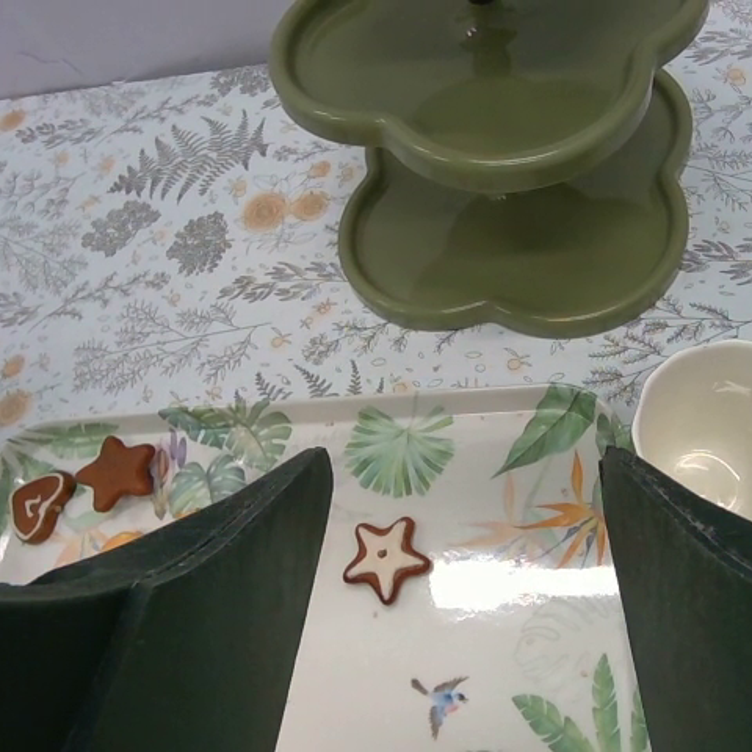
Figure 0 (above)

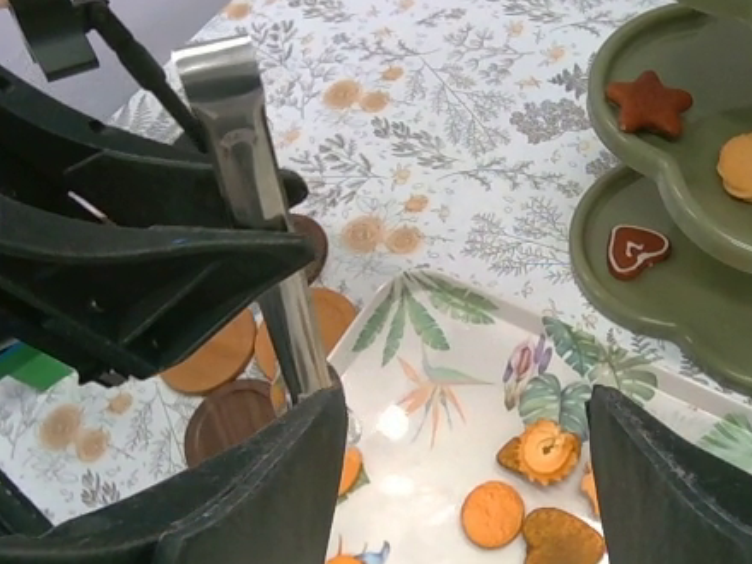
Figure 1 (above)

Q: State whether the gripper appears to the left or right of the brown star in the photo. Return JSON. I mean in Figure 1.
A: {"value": "left"}
